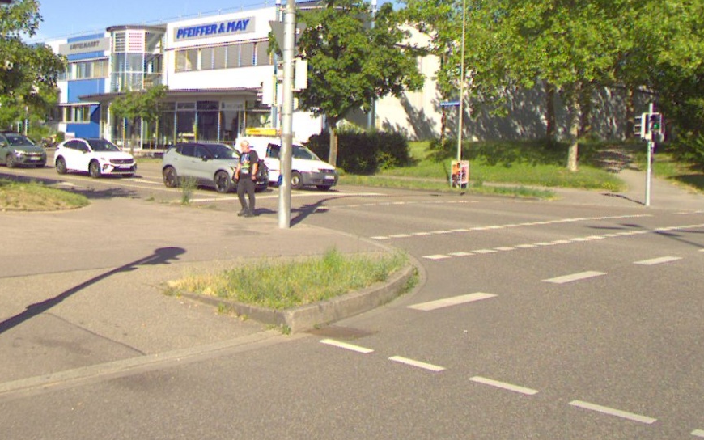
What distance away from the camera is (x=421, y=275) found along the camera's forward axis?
10.6 meters

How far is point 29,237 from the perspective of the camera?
434 inches

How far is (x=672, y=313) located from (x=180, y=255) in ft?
18.2

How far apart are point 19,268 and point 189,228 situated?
578 cm

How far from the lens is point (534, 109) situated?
75500 mm

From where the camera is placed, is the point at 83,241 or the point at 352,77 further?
the point at 352,77

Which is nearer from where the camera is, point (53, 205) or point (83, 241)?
point (83, 241)

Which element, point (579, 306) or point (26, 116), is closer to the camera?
point (579, 306)

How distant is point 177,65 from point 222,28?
5971mm

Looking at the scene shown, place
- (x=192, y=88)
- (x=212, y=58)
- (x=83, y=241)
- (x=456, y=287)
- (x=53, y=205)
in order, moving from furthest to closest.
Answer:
(x=212, y=58)
(x=192, y=88)
(x=53, y=205)
(x=83, y=241)
(x=456, y=287)

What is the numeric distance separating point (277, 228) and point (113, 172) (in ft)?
61.7

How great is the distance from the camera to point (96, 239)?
11.5 meters

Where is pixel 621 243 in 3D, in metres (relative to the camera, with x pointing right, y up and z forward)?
(4.64, -0.36, 15.74)

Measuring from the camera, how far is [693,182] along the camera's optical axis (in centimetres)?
3921

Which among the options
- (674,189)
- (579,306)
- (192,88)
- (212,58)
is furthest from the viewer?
(212,58)

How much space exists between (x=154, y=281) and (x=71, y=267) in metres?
1.22

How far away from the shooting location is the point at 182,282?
8422 mm

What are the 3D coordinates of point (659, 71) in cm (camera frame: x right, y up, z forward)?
(1673, 813, 4921)

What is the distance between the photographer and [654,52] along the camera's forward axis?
41948 millimetres

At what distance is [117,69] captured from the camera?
203 ft

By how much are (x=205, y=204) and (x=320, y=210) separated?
2850mm

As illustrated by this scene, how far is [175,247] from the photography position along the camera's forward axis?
1117 centimetres

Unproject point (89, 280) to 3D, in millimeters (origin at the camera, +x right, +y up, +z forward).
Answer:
(-2775, -634, 8243)
